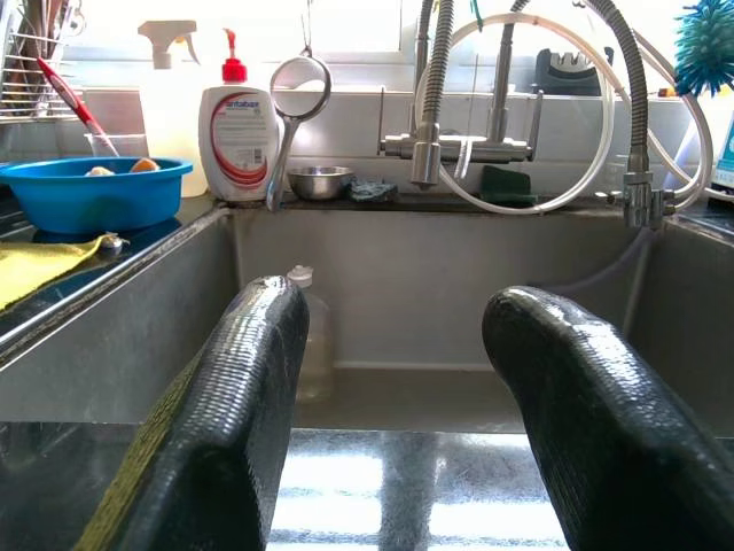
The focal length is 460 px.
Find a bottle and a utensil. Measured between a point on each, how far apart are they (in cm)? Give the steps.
Bottle: pixel (237, 121), depth: about 53.2 cm
Utensil: pixel (312, 183), depth: about 55.5 cm
Offset in the image plane: about 10.8 cm
Depth offset = 55.5 - 53.2 = 2.3 cm
Straight-line distance = sqrt(offset in the image plane^2 + depth offset^2) = sqrt(10.8^2 + 2.3^2) = 11.0 cm
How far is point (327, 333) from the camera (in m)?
0.564
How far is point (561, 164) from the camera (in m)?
0.587
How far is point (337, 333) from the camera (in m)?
0.621
